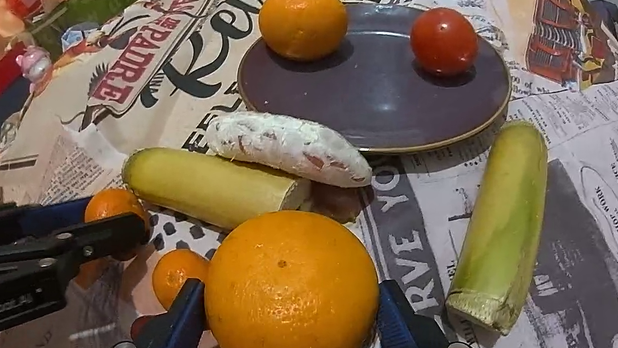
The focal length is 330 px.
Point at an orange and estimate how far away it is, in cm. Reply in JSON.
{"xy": [291, 294], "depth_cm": 9.5}
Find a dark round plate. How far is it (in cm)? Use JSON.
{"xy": [370, 93], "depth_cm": 20.8}
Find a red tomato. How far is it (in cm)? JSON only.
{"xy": [444, 40], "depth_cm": 17.6}
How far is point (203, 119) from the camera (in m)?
0.23
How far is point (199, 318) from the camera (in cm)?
10.3
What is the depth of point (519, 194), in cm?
11.9
